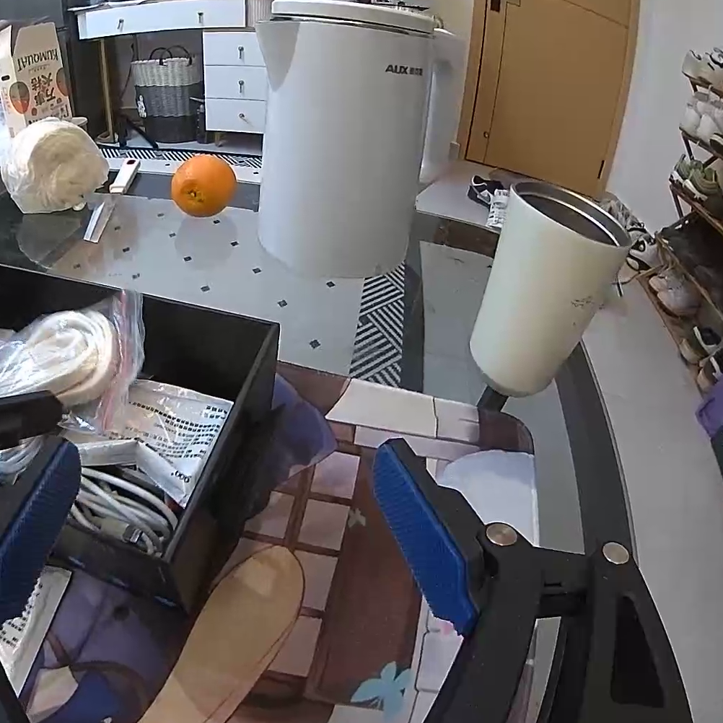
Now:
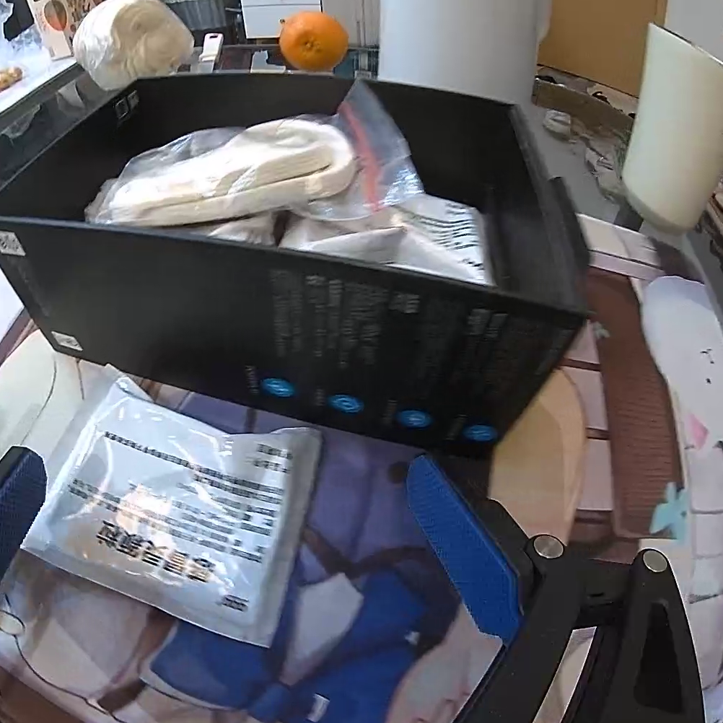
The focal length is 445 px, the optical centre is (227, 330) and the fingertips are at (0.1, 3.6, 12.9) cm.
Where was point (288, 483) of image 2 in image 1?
[37, 603]
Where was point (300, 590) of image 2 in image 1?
[40, 670]
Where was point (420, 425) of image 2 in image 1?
[125, 586]
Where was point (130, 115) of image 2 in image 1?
out of view
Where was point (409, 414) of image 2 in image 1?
[115, 578]
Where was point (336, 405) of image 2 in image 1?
[73, 561]
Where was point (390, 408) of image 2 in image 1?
[102, 572]
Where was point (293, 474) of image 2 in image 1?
[42, 597]
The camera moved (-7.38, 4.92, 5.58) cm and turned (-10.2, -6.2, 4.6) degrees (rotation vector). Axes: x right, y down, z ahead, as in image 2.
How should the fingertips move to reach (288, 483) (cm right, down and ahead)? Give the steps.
In image 1: (37, 603)
Lens distortion: too large to triangulate
Depth: about 12.5 cm
Right of the camera: about 1.8 cm
Down from the camera: about 4.5 cm
Offset = (right, down, depth) - fingertips = (1.8, 4.5, 12.5) - (0.1, 3.6, 12.9) = (1.7, 0.9, -0.4) cm
Is that point where the fingertips would close? yes
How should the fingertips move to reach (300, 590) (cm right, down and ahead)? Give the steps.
In image 1: (40, 670)
Lens distortion: too large to triangulate
Depth: about 11.0 cm
Right of the camera: about 2.1 cm
Down from the camera: about 7.4 cm
Offset = (right, down, depth) - fingertips = (2.1, 7.4, 11.0) - (0.1, 3.6, 12.9) = (2.0, 3.8, -1.9) cm
Is that point where the fingertips would close? no
